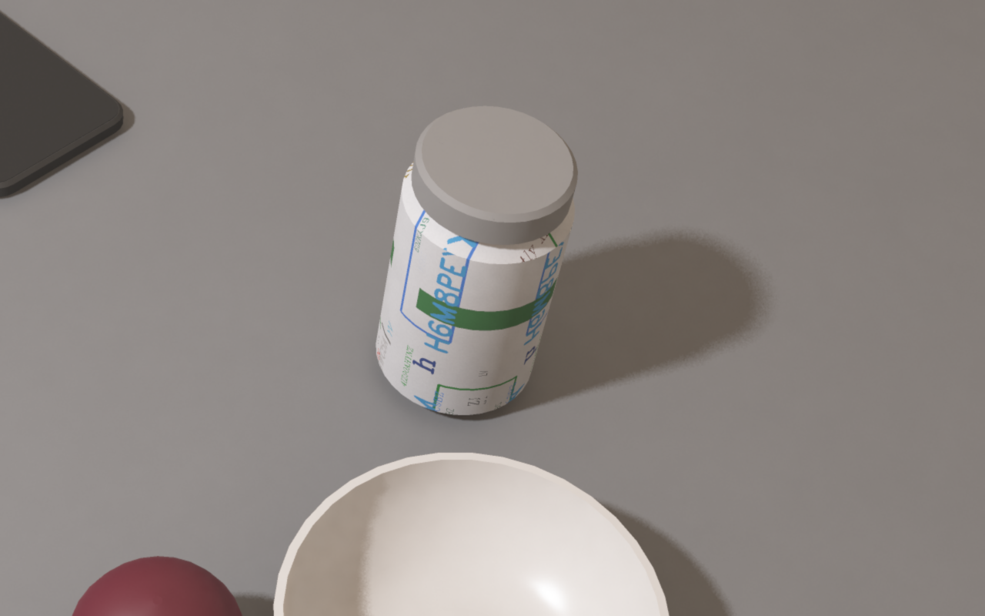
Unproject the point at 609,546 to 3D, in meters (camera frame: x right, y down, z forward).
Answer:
(0.040, 0.082, 0.578)

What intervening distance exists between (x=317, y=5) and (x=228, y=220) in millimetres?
147

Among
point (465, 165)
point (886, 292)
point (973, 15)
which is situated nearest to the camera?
point (465, 165)

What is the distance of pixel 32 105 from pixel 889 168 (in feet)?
1.26

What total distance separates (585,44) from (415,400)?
0.24 m

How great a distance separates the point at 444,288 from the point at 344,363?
0.08 meters

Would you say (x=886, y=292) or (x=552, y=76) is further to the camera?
(x=552, y=76)

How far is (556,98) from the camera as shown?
2.544 ft

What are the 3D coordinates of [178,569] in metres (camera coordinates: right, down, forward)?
(-0.097, 0.081, 0.522)

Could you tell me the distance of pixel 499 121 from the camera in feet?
1.94

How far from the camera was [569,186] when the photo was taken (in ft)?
1.89

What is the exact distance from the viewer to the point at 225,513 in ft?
1.97

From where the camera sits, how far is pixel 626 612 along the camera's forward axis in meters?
0.57

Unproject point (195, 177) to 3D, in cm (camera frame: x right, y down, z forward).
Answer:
(-12.5, -5.5, 70.6)

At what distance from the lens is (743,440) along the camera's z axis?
2.166 feet

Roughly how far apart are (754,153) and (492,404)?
8.24 inches

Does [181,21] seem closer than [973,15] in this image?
Yes

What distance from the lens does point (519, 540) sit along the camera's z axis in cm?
59.3

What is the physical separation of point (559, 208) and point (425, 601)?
144mm

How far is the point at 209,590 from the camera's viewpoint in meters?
0.52

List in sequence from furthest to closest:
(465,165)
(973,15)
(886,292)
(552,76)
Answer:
(973,15) > (552,76) > (886,292) > (465,165)

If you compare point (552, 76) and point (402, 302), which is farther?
point (552, 76)

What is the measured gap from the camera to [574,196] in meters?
0.73
